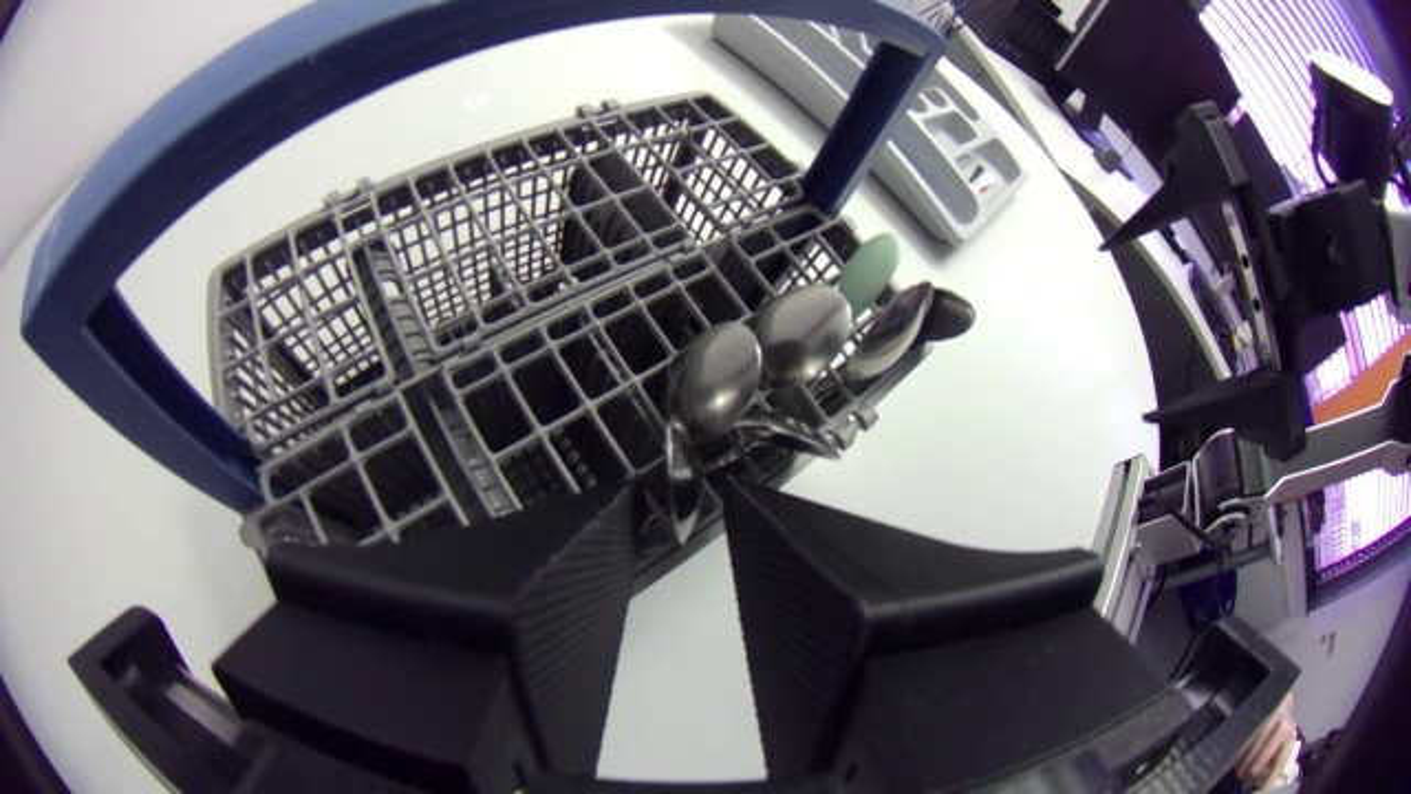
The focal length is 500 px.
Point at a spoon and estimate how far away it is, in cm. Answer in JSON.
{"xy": [715, 380], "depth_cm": 11.6}
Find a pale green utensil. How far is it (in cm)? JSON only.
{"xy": [876, 263], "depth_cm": 14.8}
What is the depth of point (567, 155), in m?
0.168
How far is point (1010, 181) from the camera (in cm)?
50.6
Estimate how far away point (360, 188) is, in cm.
13.2
